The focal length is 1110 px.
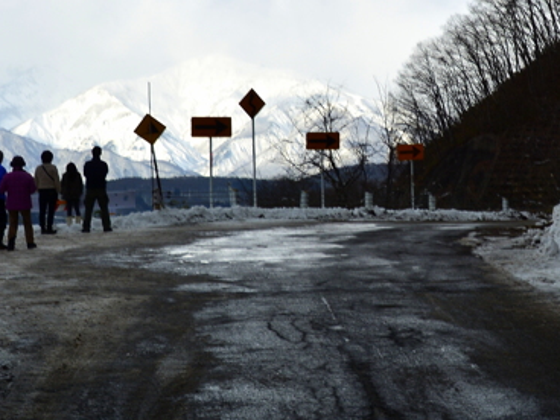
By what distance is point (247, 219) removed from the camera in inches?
1182

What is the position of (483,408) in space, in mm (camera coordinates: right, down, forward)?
(1155, 1121, 6344)

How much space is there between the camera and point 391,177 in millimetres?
60207

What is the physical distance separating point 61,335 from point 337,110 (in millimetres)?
58094

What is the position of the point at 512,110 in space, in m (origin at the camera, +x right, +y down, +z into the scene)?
(11.89, -5.08, 55.96)

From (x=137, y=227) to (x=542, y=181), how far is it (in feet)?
83.1

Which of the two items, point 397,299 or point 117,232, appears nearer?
point 397,299

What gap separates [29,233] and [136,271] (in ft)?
18.7

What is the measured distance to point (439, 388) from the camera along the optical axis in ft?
22.6

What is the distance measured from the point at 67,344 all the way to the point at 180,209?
862 inches

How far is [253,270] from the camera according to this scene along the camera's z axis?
14.8 m

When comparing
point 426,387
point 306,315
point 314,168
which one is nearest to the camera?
point 426,387

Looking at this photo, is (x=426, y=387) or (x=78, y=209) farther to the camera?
(x=78, y=209)

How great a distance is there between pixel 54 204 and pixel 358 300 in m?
14.4

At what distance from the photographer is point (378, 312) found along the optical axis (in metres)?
10.3

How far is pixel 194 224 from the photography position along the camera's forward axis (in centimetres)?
2830

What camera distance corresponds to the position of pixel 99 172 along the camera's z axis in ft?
82.4

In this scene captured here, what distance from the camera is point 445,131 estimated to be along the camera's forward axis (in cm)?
6983

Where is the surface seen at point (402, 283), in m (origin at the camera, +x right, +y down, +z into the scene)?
(1.41, 0.84, 12.74)

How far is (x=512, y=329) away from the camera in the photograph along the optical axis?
9.20 metres

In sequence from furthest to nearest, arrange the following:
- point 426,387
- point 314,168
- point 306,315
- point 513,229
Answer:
point 314,168, point 513,229, point 306,315, point 426,387

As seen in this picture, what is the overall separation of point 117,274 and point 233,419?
8.67 metres

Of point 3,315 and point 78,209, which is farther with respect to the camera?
point 78,209
